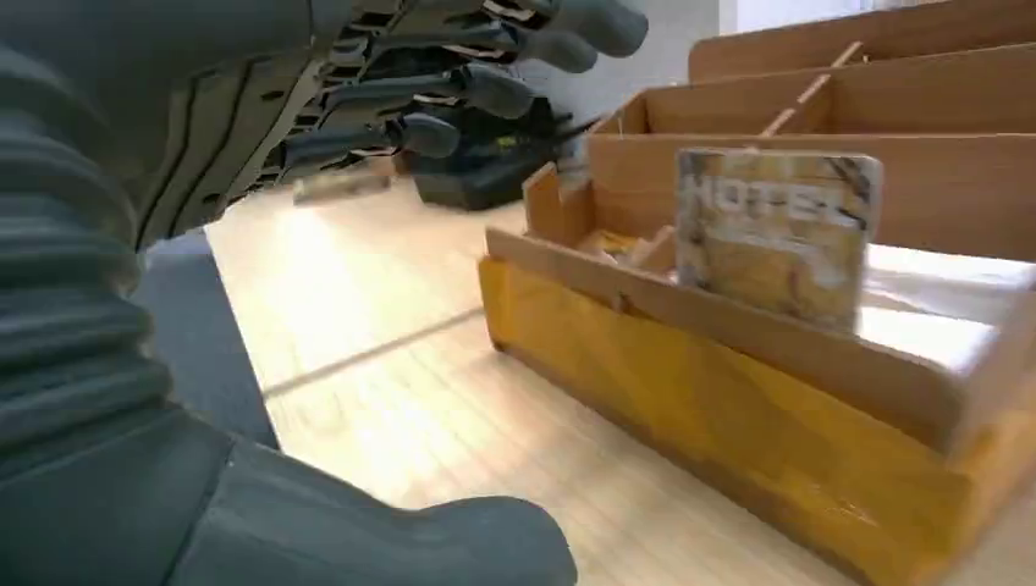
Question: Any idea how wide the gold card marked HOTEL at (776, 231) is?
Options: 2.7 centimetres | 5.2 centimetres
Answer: 5.2 centimetres

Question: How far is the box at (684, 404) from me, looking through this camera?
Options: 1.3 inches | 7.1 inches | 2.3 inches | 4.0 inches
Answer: 7.1 inches

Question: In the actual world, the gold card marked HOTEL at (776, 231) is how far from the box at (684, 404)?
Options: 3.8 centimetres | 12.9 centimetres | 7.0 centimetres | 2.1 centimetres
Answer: 7.0 centimetres

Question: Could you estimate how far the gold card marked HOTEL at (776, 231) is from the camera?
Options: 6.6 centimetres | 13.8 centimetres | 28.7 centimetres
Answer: 13.8 centimetres

